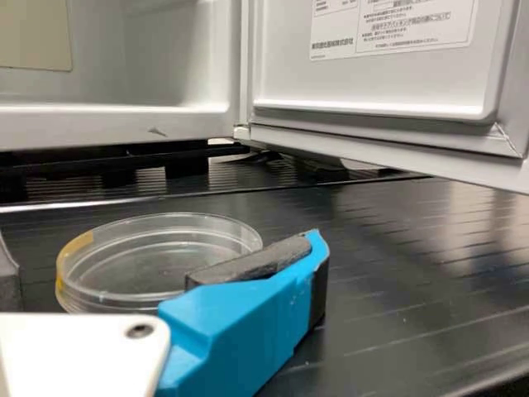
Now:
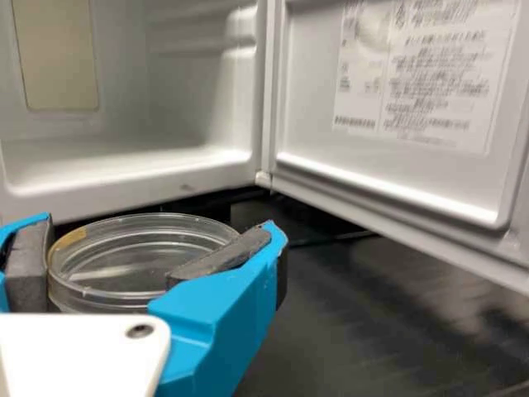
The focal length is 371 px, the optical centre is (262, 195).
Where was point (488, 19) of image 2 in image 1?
out of view
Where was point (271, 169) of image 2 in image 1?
[249, 119]
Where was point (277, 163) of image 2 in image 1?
[254, 110]
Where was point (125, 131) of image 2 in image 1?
[102, 97]
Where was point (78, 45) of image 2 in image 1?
[49, 1]
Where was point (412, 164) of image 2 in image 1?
[392, 75]
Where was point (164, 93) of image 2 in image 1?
[142, 54]
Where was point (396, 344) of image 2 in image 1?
[374, 253]
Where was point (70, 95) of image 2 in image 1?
[42, 55]
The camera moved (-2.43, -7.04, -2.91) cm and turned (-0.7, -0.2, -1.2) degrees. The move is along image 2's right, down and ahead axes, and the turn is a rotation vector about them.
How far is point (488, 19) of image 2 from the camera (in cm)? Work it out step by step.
In image 1: out of view, so can't triangulate
Depth ≈ 26.3 cm
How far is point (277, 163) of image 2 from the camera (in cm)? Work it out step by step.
In image 1: (254, 110)
Lens distortion: small
Without the rotation = (254, 110) rotated by (0.7, 0.2, 1.2) degrees = (257, 105)
Parallax in y = 105 - 163 = -58 px
Pixels from centre = 105 - 195 = -90 px
Depth = (focal length × move down - pixels from centre × move ahead) / parallax = (371 × (-7.04) - (-90) × (-2.91)) / (-58) = (-2611.84 - 261.9) / (-58) = -2873.74 / (-58) = 49.5 cm
